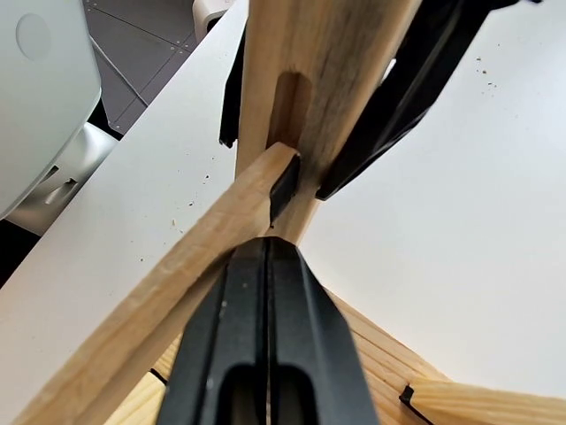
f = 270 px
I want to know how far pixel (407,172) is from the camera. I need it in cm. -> It's 24.2 centimeters away.
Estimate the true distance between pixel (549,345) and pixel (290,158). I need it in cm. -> Estimated: 26.5 centimeters.
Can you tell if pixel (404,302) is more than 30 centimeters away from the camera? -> no
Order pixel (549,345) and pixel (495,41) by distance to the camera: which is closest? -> Pretty sure it's pixel (549,345).
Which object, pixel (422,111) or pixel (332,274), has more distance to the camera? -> Farther: pixel (332,274)
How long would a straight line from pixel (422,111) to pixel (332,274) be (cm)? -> roughly 14.4 centimeters
